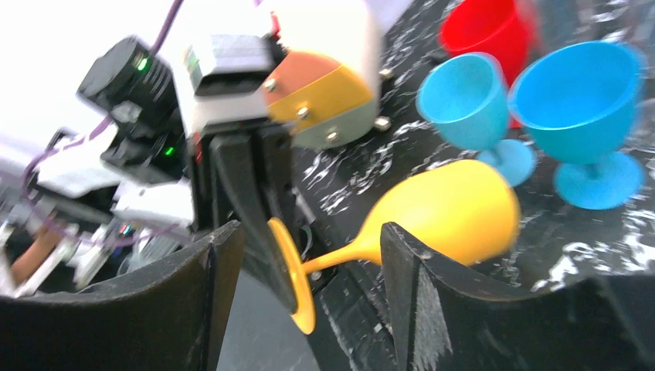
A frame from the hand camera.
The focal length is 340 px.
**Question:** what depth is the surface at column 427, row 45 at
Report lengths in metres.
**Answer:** 0.644m.

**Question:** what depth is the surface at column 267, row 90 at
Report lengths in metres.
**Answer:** 0.521m.

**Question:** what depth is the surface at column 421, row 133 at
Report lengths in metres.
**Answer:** 0.562m.

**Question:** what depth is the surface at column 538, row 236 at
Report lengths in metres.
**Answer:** 0.381m.

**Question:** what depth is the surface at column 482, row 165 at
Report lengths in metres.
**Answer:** 0.244m.

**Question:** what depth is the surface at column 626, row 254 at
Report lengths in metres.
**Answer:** 0.324m.

